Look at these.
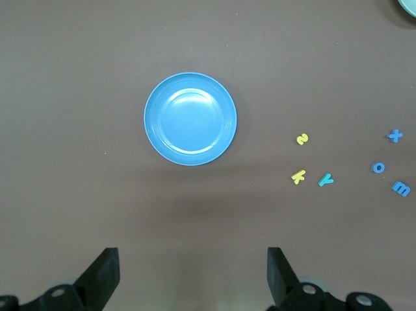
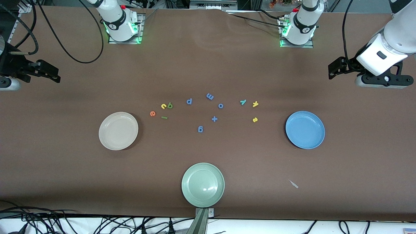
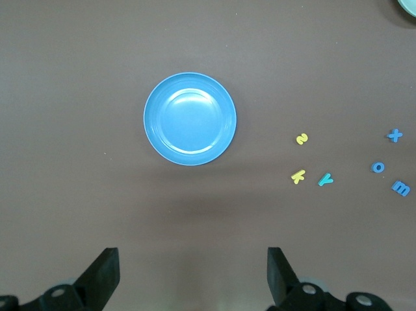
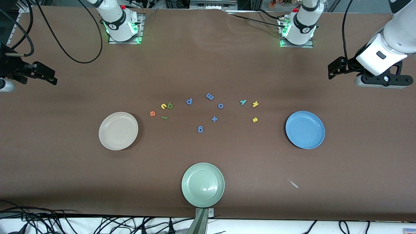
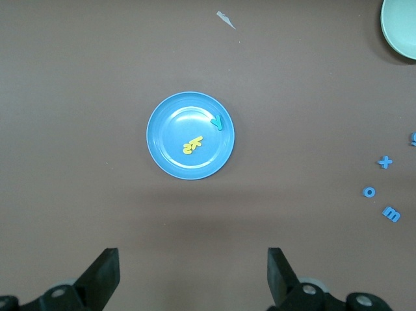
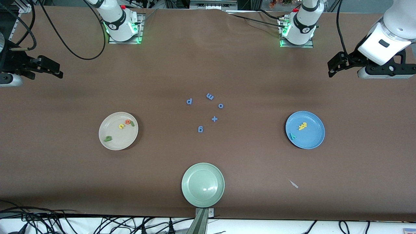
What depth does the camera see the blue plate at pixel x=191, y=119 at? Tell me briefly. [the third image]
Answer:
It's 554 mm away.
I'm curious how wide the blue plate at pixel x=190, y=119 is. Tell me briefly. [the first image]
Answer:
That'd be about 198 mm.
